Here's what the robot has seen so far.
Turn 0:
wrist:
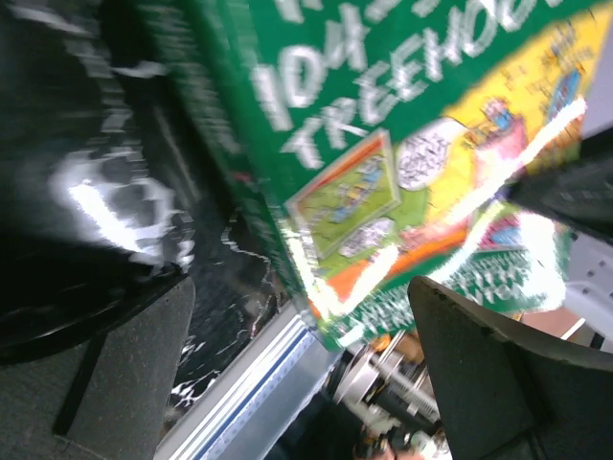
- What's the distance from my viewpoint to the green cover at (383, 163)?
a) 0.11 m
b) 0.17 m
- a
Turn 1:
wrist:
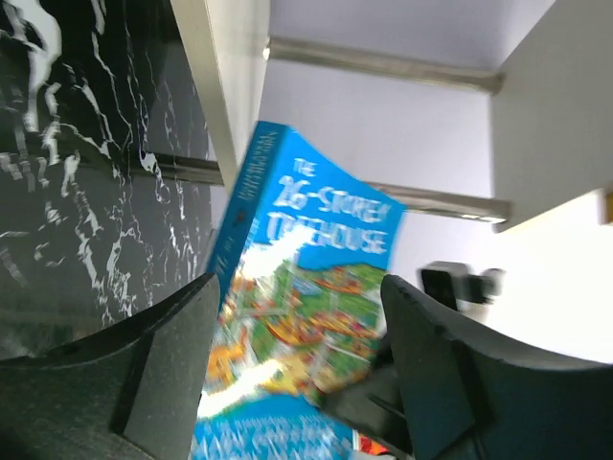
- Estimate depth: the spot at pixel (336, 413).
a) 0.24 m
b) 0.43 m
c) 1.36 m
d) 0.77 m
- a
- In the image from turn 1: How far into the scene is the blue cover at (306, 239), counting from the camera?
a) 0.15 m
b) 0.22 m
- b
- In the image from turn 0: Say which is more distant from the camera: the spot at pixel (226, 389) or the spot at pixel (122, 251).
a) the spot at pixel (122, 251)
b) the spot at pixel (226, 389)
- b
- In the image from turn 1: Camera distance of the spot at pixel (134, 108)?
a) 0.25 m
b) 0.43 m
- a
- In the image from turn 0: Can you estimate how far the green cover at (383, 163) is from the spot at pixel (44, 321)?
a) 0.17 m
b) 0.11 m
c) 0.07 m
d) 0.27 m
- b
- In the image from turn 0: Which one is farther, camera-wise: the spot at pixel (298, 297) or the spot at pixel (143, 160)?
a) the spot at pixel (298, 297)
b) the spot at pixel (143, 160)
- a
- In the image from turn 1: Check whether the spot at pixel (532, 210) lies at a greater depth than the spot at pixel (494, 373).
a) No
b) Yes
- b
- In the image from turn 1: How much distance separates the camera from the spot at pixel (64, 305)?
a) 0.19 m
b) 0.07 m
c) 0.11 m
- a
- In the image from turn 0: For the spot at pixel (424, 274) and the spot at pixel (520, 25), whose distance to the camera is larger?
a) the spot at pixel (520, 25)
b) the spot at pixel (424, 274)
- b
